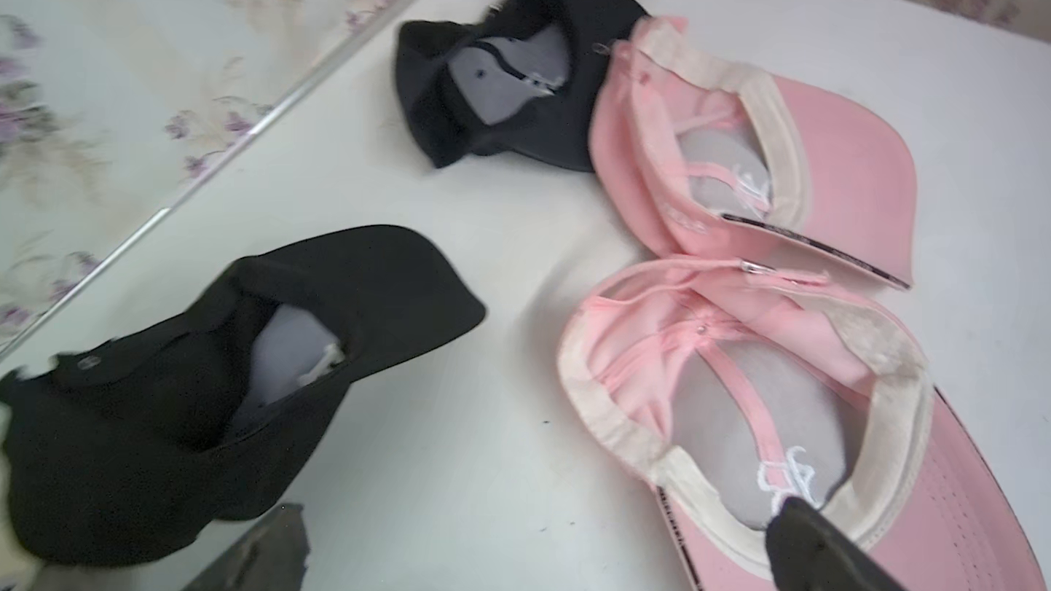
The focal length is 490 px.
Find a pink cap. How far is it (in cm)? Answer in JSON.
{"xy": [741, 163], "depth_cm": 40.7}
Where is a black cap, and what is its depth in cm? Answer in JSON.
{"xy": [134, 463], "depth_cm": 21.2}
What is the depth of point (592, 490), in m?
0.313
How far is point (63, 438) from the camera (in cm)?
21.6
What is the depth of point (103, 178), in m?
0.436
